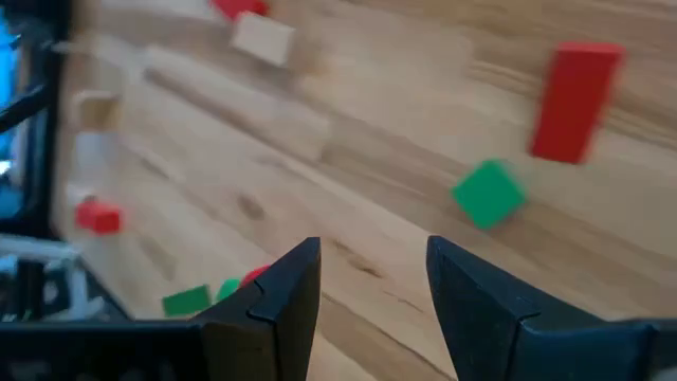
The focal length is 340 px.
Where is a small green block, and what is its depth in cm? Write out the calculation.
Position in the image: (489, 193)
Opposite edges: (465, 213), (511, 176)
Apparent size = √((511 − 465)² + (213 − 176)²) = 59 px
Real size ≈ 3.3 cm
Distance = focal length × real size / apparent size = 340 × 3.3 / 59 = 19.0 cm
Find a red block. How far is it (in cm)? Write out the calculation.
Position in the image: (573, 101)
Opposite edges: (553, 160), (592, 42)
Apparent size = √((592 − 553)² + (160 − 42)²) = 124 px
Real size ≈ 6.3 cm
Distance = focal length × real size / apparent size = 340 × 6.3 / 124 = 17.3 cm
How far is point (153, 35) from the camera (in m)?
0.40
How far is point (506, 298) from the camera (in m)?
0.07
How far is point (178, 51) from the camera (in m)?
0.38
